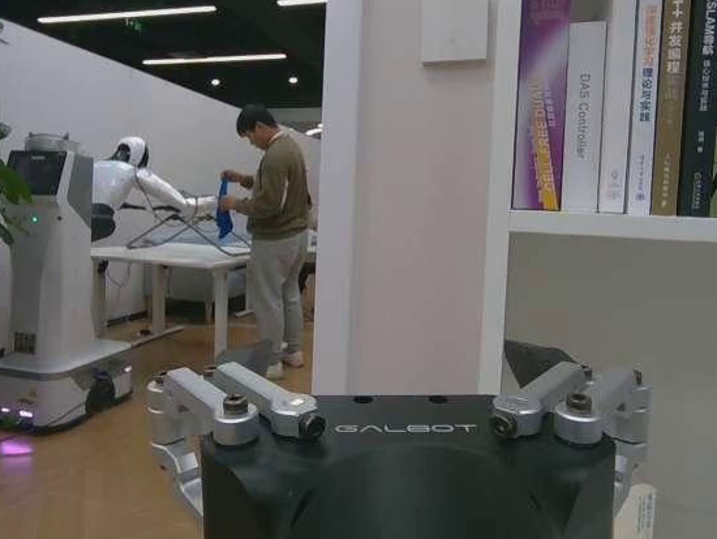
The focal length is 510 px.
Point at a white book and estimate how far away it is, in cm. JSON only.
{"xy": [585, 68], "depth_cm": 45.5}
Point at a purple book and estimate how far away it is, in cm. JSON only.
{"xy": [545, 29], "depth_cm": 46.4}
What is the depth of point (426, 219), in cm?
69.2
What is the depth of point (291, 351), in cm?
331.9
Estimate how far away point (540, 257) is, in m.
0.638
